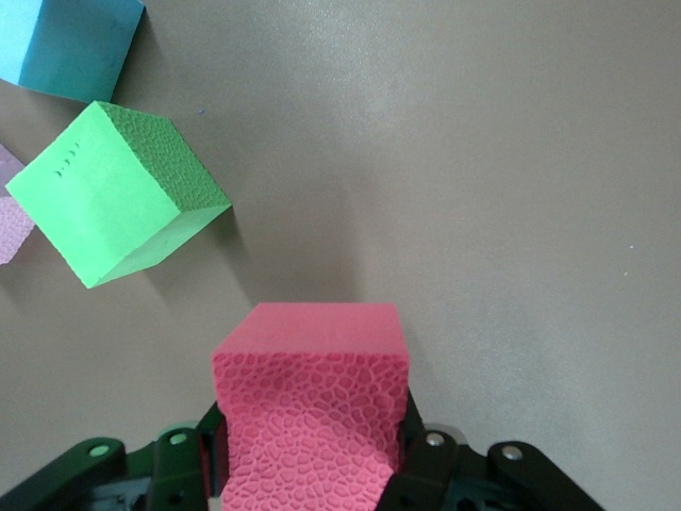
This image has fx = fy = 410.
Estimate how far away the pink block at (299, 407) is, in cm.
13.1
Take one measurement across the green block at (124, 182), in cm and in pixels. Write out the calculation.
Physical size ≈ 8.2 cm
Edges: (51, 242), (181, 138)
Size in the image = √((181 − 51)² + (242 − 138)²) = 166 px
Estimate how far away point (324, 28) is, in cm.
21.2
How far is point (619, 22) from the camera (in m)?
0.197
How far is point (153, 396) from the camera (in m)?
0.269
